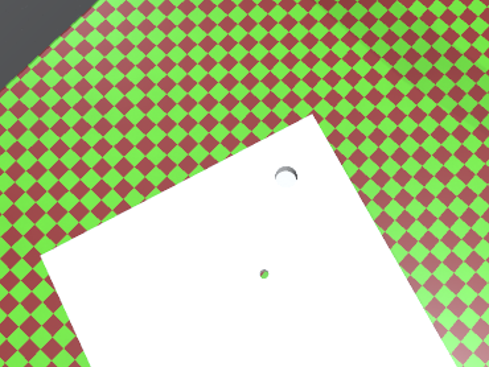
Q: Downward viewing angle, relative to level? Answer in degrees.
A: about 80°
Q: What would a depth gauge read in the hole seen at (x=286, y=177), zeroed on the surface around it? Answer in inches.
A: about 0.6 in
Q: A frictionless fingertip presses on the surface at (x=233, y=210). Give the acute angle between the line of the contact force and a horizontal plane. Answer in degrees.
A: about 90°
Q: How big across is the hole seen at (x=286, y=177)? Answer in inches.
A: about 0.5 in
